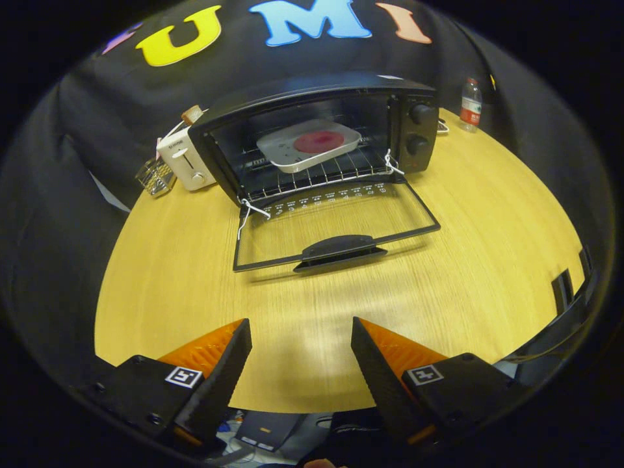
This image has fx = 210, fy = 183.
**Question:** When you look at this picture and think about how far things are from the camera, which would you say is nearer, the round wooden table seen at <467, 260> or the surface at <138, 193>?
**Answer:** the round wooden table seen at <467, 260>

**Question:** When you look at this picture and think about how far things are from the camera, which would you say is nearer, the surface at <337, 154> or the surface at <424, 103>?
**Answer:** the surface at <424, 103>

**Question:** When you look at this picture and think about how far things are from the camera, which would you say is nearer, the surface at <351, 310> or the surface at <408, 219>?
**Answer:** the surface at <351, 310>

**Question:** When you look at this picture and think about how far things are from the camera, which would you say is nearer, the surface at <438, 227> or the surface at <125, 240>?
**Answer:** the surface at <438, 227>

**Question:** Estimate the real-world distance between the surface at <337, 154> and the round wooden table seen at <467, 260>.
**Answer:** around 10.5 inches

